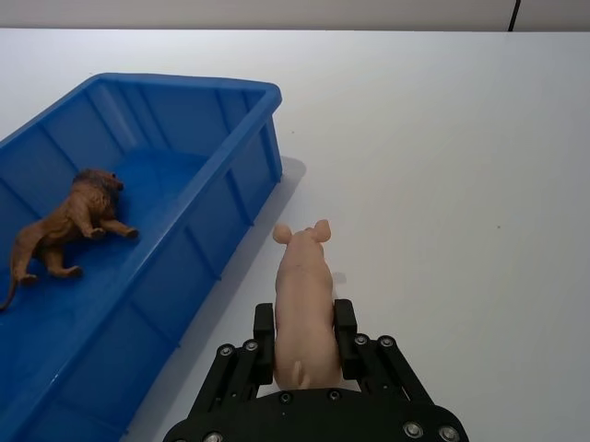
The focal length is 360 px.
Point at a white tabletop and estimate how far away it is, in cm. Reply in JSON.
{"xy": [442, 166], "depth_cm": 27.9}
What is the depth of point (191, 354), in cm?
20.5
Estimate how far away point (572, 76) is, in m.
0.324
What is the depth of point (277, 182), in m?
0.287
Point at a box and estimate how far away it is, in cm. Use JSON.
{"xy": [183, 84], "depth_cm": 27.2}
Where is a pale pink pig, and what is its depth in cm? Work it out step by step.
Position in the image: (302, 277)
Opposite edges: (276, 307), (332, 303)
Apparent size = sqrt((332 - 276)^2 + (307 - 303)^2) = 56 px
Physical size ≈ 2.5 cm
Depth = focal length * physical size / apparent size = 360 * 2.5 / 56 = 16.1 cm
